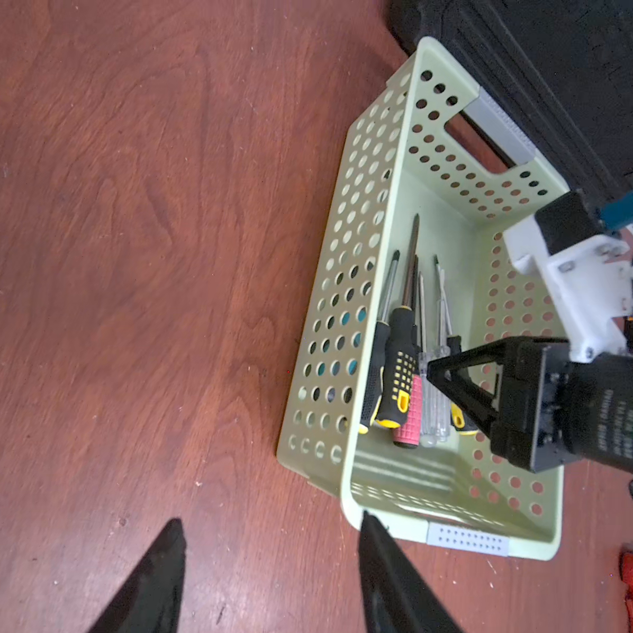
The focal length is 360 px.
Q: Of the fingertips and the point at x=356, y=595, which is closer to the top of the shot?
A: the fingertips
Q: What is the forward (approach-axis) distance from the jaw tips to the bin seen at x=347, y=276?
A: roughly 15.7cm
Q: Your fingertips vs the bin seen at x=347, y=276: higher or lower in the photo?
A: lower
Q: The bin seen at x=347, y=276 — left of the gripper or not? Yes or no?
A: no
